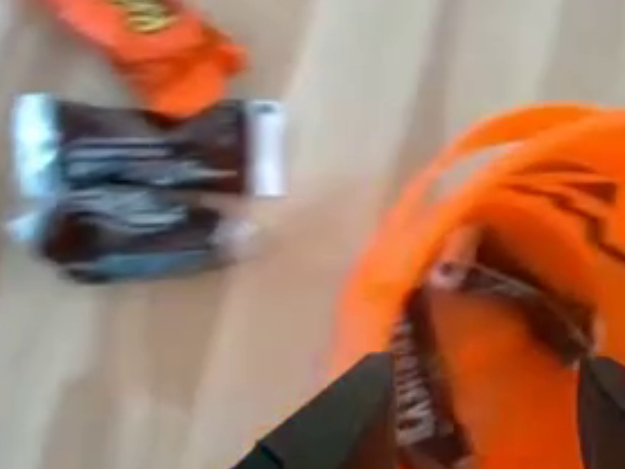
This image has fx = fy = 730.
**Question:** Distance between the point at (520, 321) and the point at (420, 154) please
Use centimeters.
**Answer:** 7.3

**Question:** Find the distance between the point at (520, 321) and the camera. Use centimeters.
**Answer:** 26.9

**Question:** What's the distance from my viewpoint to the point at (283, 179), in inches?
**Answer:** 10.2

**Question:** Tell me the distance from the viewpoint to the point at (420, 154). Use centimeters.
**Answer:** 26.7

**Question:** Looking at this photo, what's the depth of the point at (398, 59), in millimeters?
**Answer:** 264

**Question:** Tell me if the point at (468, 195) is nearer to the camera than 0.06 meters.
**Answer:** no

